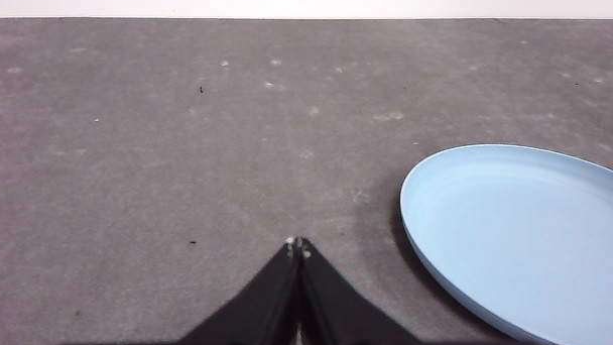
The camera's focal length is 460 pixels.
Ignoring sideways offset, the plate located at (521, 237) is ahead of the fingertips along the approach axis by sixteen centimetres.
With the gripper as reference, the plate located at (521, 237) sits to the right.
